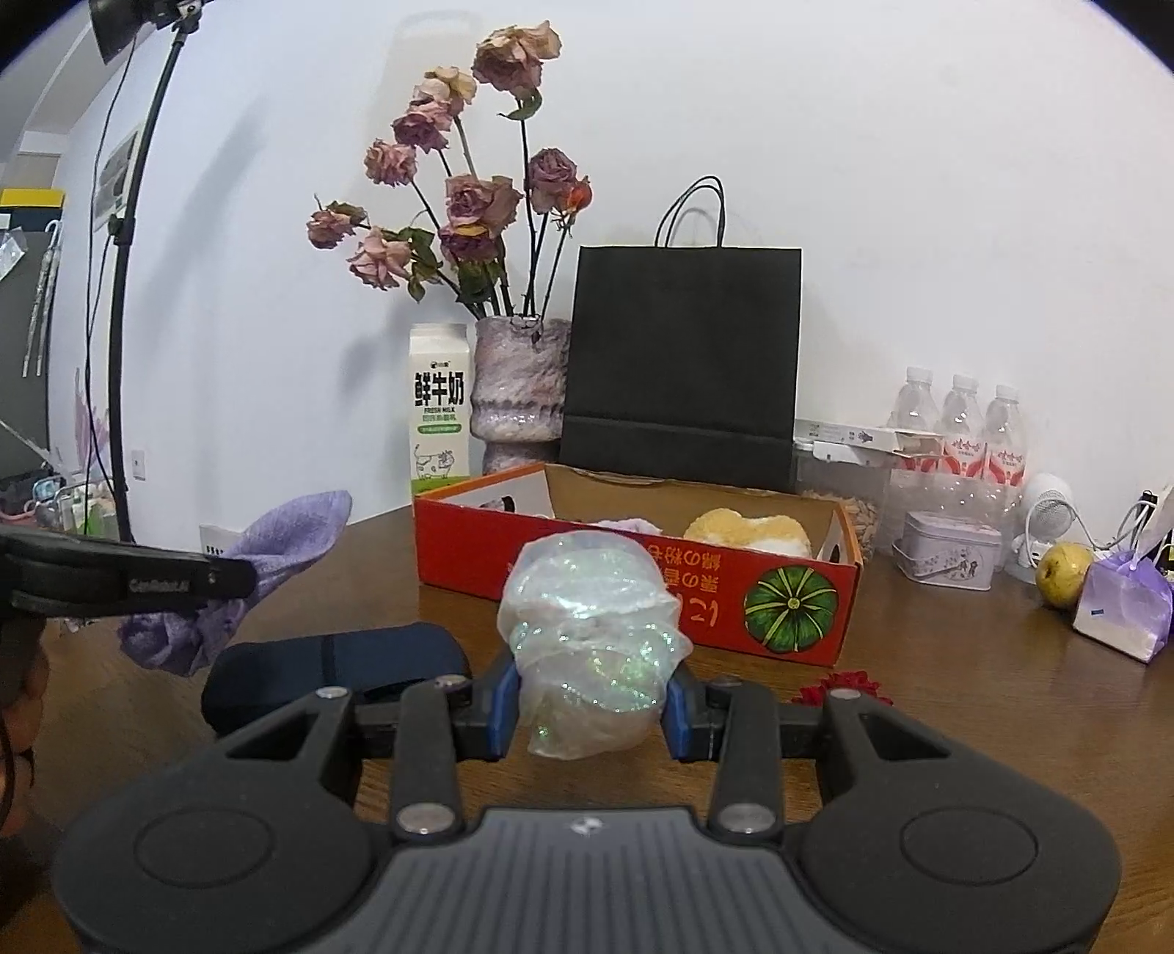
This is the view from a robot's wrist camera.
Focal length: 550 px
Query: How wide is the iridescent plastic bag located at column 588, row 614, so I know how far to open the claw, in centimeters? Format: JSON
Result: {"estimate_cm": 3.9}
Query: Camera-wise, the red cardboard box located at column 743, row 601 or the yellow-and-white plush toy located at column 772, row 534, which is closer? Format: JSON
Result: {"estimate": "red cardboard box"}
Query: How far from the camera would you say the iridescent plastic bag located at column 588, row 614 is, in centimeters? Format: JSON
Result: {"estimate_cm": 12.4}
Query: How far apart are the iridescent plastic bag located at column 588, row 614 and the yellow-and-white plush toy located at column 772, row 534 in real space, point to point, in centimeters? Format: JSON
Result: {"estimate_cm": 29.7}
